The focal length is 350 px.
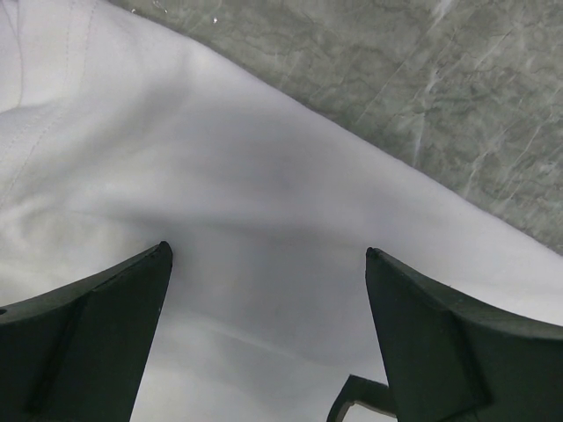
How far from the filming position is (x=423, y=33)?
0.149 meters

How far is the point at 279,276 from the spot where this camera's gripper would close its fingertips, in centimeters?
2.1

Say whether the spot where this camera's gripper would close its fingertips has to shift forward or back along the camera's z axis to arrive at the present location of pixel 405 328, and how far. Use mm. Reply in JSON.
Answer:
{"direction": "back", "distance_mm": 48}

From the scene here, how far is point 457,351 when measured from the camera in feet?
0.233

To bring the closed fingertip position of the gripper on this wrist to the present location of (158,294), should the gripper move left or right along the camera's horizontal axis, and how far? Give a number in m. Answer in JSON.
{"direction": "left", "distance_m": 0.042}

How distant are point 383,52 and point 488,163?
7.7 cm

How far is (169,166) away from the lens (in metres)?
0.145

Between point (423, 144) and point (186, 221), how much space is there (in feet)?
0.378

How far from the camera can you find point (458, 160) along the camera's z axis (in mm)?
166

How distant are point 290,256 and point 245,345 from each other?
0.052m

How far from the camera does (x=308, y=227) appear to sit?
0.530 feet

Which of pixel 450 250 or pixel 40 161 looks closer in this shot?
pixel 40 161

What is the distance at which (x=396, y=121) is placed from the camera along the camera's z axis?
0.513ft

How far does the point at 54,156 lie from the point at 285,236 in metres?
0.102

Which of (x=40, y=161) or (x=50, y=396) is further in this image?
(x=40, y=161)

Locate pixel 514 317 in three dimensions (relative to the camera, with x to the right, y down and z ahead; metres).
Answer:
(0.053, 0.024, 0.077)

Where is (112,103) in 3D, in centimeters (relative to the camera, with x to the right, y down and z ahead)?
(-6.7, -4.4, 13.5)

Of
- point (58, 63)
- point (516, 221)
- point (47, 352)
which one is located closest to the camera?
point (47, 352)

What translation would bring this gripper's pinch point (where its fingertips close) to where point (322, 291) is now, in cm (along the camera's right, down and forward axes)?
(2.7, 2.1, 2.2)

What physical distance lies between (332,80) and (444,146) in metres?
0.064

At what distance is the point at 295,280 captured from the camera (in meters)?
0.167

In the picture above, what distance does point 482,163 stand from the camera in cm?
16.9

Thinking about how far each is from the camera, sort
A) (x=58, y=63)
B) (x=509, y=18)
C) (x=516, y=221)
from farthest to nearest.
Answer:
(x=516, y=221)
(x=509, y=18)
(x=58, y=63)

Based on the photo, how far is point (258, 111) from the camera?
0.145m

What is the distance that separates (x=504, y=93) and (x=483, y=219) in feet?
0.202

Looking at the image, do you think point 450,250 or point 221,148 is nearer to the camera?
point 221,148

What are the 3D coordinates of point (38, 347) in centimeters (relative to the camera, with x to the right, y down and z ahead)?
(-5.0, 2.8, 7.0)
